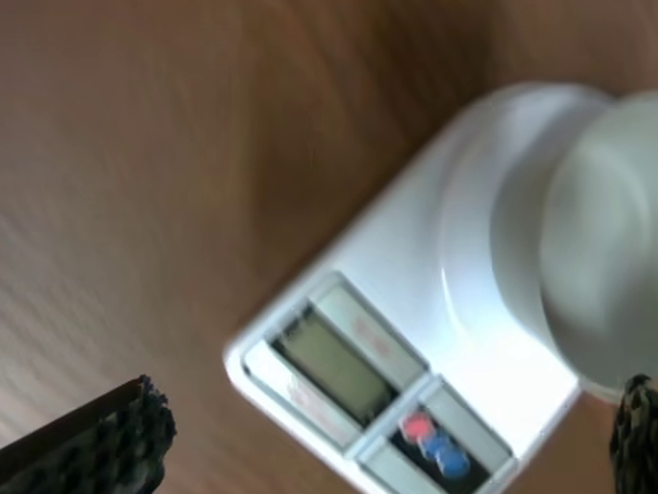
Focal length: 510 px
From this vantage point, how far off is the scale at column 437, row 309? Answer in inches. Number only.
9.0

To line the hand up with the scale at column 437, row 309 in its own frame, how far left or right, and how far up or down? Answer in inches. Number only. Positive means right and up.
(0.8, -2.3)

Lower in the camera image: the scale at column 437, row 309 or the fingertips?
the fingertips

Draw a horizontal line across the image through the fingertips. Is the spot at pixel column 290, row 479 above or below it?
below

